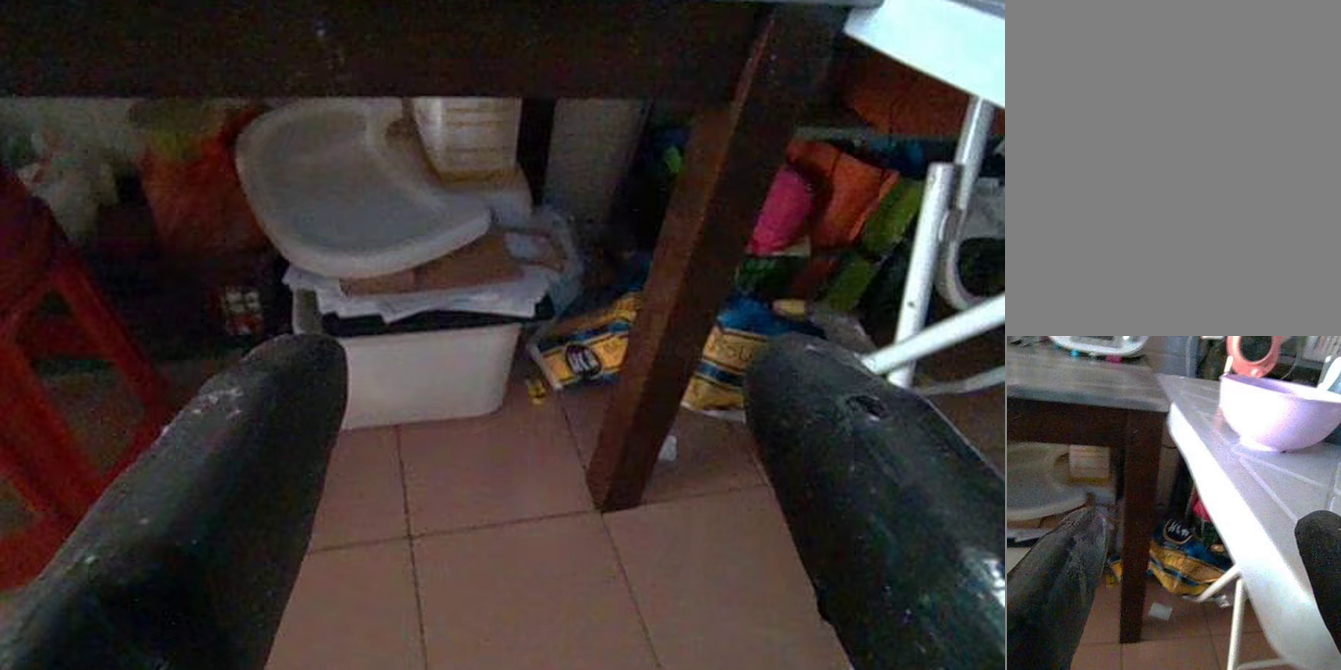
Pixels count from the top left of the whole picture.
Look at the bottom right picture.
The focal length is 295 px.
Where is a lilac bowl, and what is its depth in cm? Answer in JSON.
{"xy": [1282, 408], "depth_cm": 26.8}
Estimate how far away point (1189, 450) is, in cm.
35.7
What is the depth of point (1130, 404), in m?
0.456
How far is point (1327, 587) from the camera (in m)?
0.082
